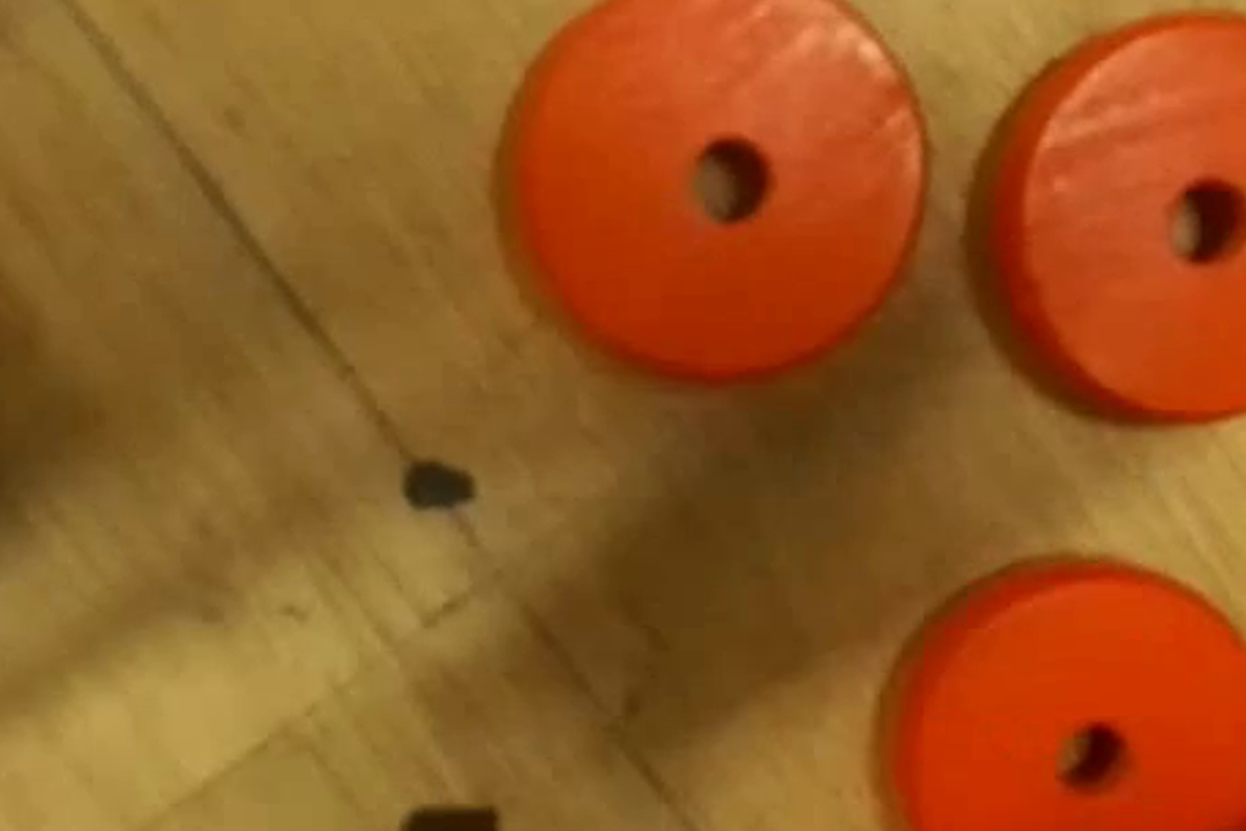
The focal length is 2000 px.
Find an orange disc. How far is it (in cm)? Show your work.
Position in the image: (717, 138)
Edges: (506, 173), (924, 173)
Span in the image = 924 - 506 = 418 px
Physical span ≈ 3.7 cm
Depth = focal length × physical span / span in the image = 2000 × 3.7 / 418 = 17.7 cm
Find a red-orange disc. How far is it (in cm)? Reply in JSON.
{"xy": [1189, 159], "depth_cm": 17.9}
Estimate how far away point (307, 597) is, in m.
0.188
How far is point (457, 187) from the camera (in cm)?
18.3
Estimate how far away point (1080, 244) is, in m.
0.179
